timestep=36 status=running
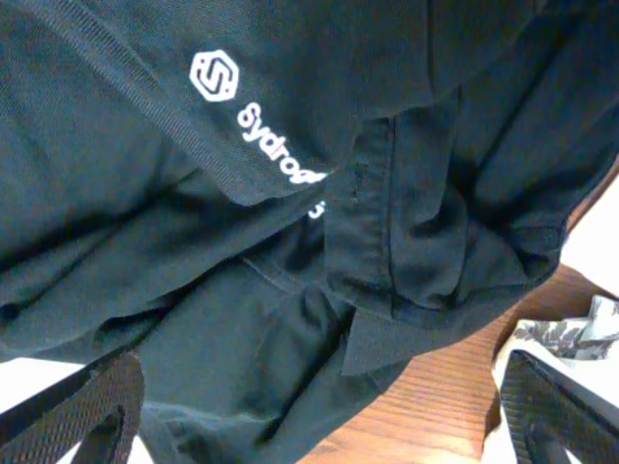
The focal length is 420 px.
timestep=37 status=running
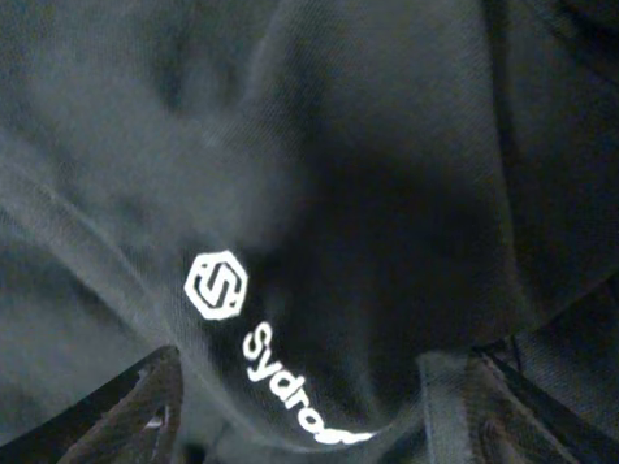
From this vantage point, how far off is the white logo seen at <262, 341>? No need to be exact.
The distance between the lens and the white logo seen at <262, 341> is 13 cm.
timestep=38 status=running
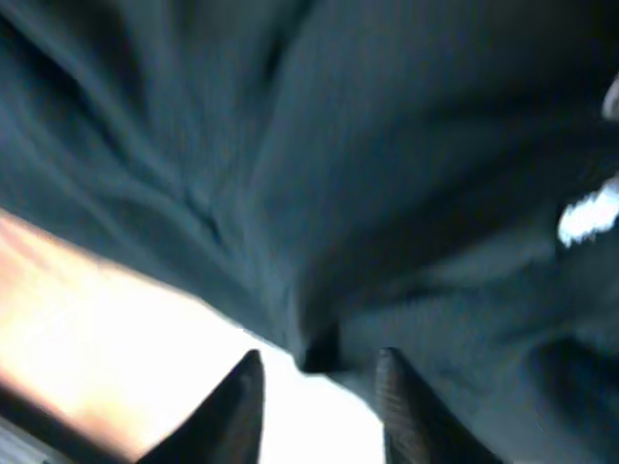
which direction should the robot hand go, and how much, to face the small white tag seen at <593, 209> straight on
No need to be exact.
Lining the jaws up with the small white tag seen at <593, 209> requires a translation of 9 cm to the right and 2 cm up.
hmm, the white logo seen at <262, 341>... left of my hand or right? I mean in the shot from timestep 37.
The side of the gripper that the white logo seen at <262, 341> is on is the left.
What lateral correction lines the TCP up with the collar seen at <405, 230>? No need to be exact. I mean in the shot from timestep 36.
For the fingers to line up with the collar seen at <405, 230>, the hand should shift 3 cm to the right.
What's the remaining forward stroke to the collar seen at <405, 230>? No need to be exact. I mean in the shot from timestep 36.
The axial distance from the jaws to the collar seen at <405, 230> is 9 cm.
